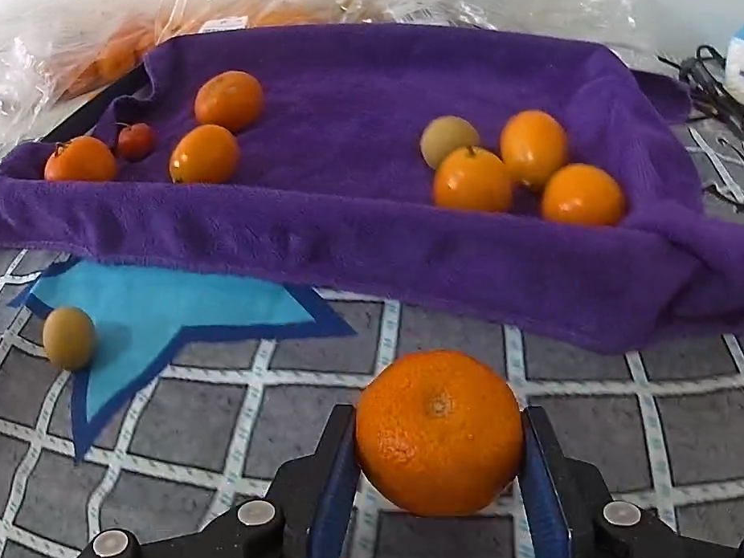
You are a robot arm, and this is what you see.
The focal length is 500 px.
compared to the orange at 439,429, is the purple towel at 329,201 closer to or farther from the camera?
Options: farther | closer
farther
Horizontally in the image, is the purple towel at 329,201 on the left or the right of the tan round fruit at 444,136?
Options: left | right
left
To get to the orange at 439,429, which way along the depth axis does the tan round fruit at 444,136 move, closer to the camera or farther from it?
Options: farther | closer
closer
Is the orange at 439,429 thinner than 2 cm across?
Options: No | Yes
No
